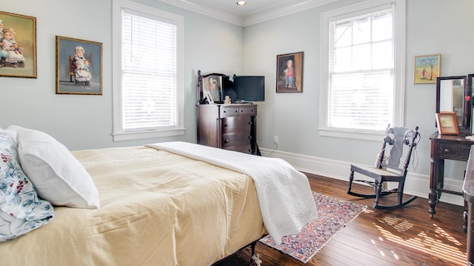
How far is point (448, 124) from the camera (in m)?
2.679
